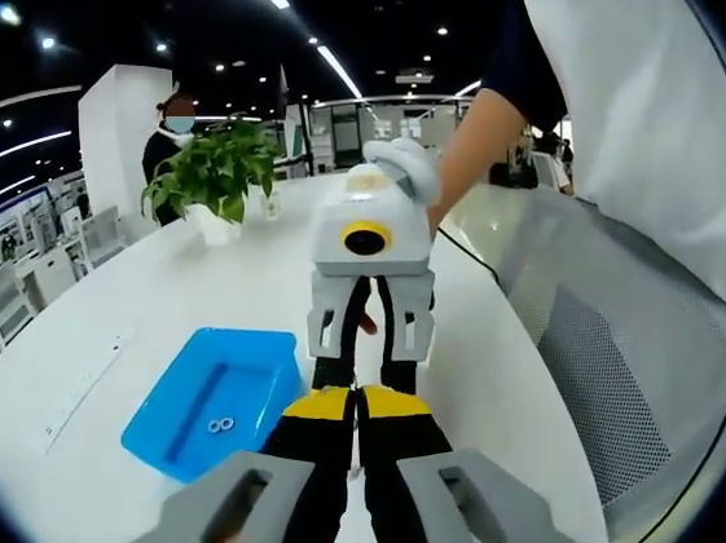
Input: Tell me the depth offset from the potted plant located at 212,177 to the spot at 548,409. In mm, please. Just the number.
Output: -355
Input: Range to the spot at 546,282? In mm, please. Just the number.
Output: 316
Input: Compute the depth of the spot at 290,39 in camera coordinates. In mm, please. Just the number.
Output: 2724
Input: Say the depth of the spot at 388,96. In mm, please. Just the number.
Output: 4844
